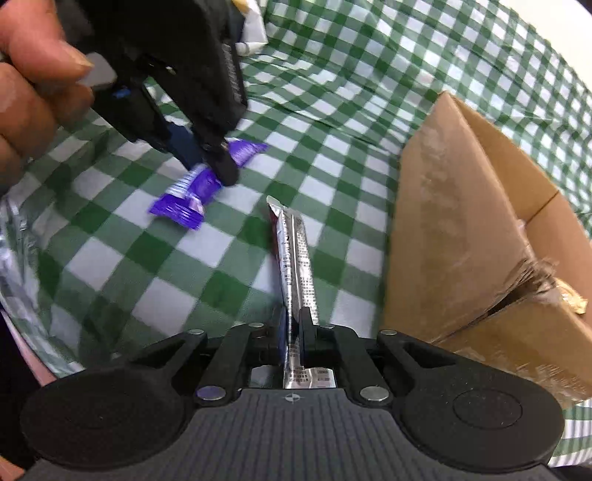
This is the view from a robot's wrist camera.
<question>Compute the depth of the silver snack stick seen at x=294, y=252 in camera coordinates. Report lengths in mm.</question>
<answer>168 millimetres</answer>
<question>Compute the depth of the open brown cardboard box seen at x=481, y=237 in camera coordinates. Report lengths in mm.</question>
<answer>125 millimetres</answer>
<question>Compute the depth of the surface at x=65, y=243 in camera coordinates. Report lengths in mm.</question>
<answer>154 millimetres</answer>
